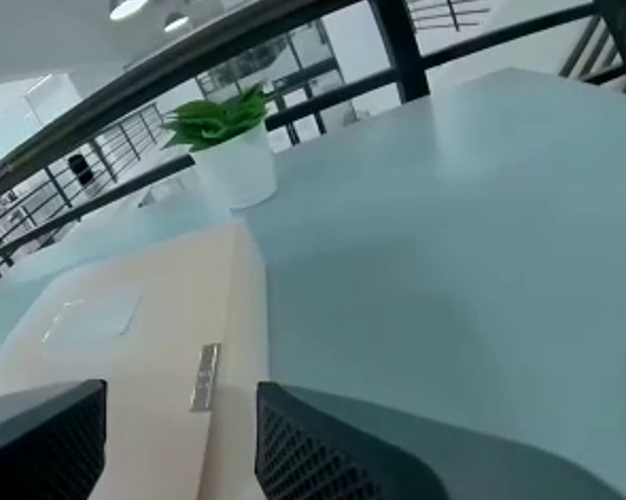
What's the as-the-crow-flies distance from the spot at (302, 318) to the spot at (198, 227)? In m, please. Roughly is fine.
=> 0.24
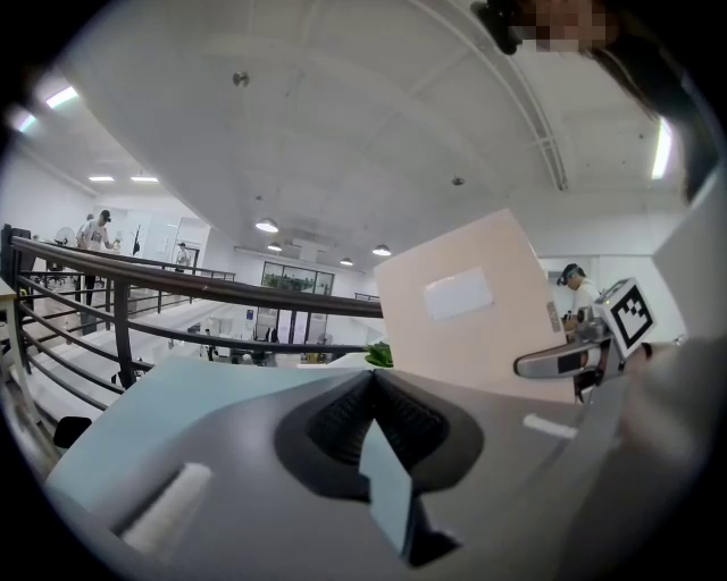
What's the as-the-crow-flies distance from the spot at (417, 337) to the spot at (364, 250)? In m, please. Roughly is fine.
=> 5.92
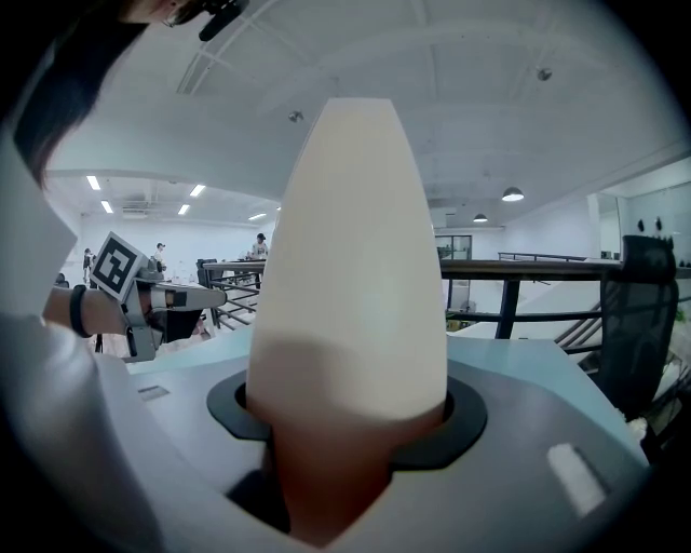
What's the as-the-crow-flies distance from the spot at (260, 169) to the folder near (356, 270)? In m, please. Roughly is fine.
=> 3.00
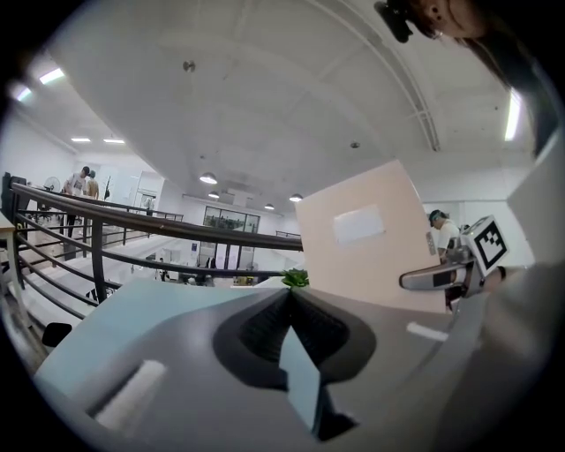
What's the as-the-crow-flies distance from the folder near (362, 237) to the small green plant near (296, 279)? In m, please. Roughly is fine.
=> 0.32
